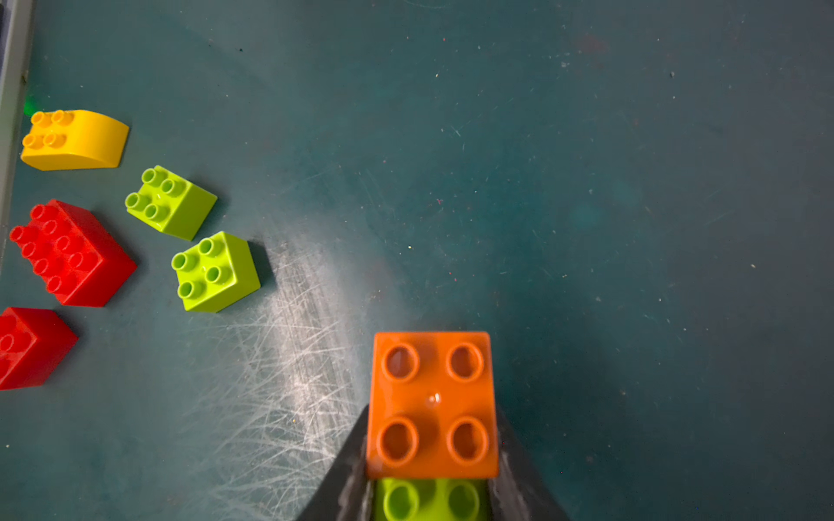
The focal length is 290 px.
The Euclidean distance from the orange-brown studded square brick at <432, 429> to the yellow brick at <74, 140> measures 301 mm.
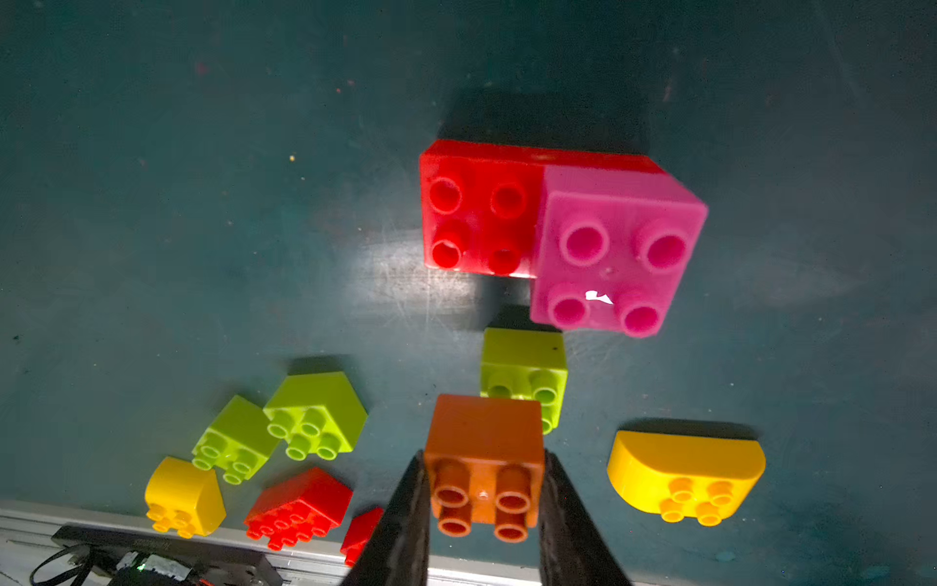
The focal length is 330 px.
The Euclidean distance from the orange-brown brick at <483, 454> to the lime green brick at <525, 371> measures 41 mm.
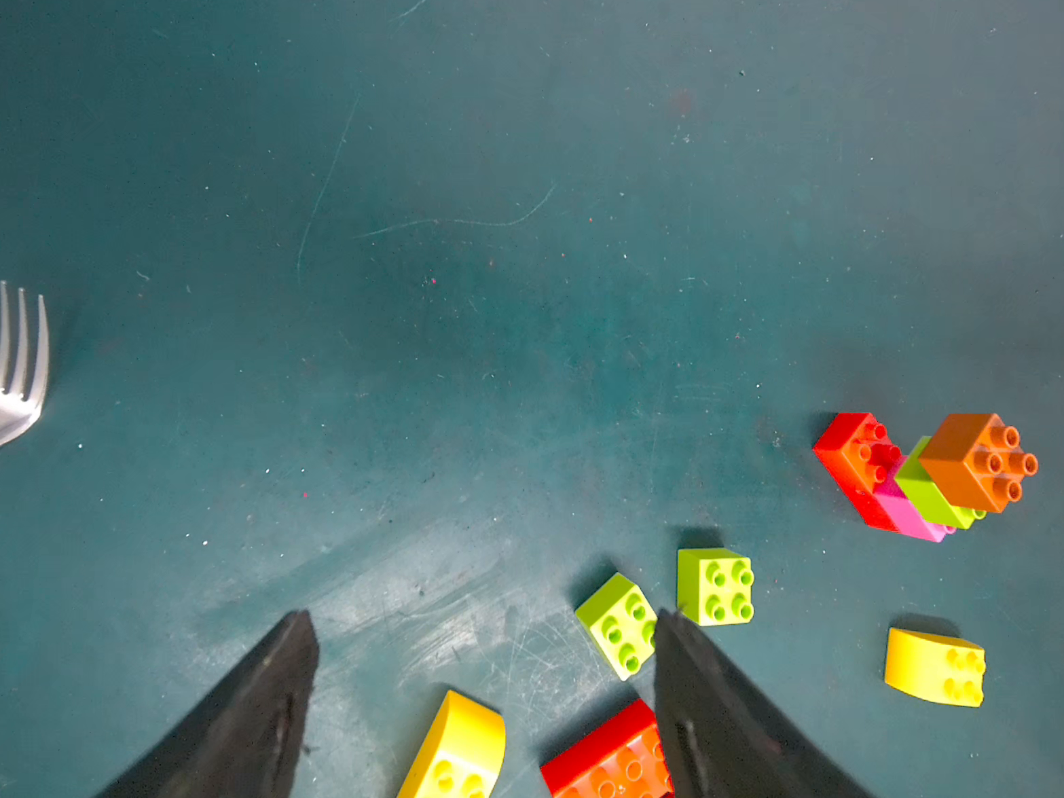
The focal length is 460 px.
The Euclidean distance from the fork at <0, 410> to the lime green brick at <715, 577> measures 332 mm.
